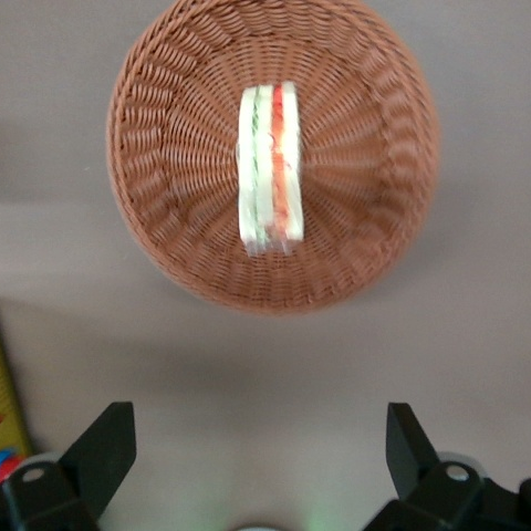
**will need to grip the sandwich, how wide is it
Round it.**
Around 5 cm, I'd say.

**Depth-wise, which is further back, the sandwich or the round reddish-brown wicker basket?**
Looks like the round reddish-brown wicker basket.

